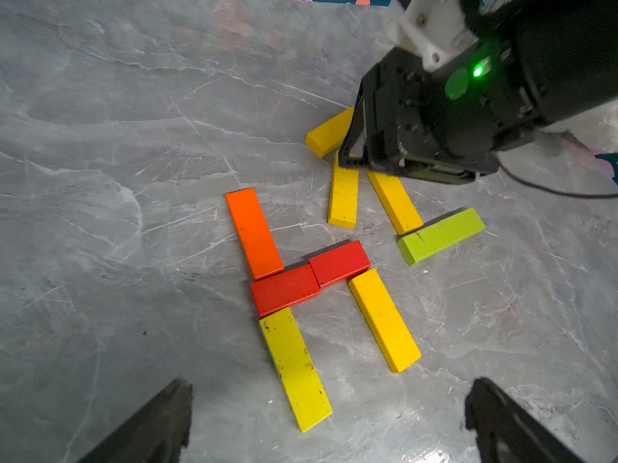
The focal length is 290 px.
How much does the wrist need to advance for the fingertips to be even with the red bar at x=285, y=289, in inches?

5.9in forward.

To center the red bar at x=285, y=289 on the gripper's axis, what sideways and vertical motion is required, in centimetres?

Shift 4.7cm left and 7.8cm down.

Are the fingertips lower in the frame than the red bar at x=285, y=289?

Yes.

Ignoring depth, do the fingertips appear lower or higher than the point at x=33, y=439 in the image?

In the image, the fingertips appear higher than the point at x=33, y=439.

